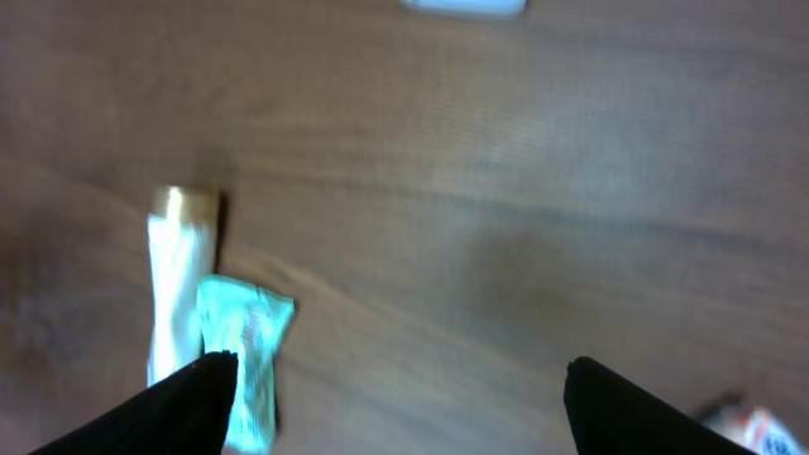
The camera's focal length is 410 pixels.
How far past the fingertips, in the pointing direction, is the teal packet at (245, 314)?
about 18.5 centimeters
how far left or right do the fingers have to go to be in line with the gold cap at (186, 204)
16.4 centimeters to the left
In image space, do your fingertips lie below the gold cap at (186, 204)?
yes
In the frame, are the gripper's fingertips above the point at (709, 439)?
yes
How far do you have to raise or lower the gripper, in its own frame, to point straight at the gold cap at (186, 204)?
4.2 centimeters down
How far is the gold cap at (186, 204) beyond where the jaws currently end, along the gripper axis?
about 21.4 centimeters
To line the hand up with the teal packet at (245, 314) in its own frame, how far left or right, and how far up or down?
12.0 centimeters to the left, 12.1 centimeters down
